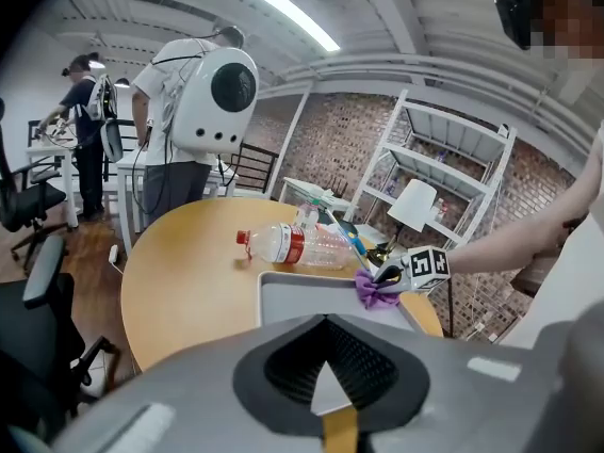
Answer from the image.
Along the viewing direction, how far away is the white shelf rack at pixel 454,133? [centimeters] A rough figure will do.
101 cm

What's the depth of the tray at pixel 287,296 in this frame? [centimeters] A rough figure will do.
31 cm

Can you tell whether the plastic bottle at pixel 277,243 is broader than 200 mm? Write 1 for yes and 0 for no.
0

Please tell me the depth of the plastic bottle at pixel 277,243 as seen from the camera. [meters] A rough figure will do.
0.37 m

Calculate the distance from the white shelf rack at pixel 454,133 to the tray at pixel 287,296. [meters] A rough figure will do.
1.74 m

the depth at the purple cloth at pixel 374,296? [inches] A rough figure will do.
16 in

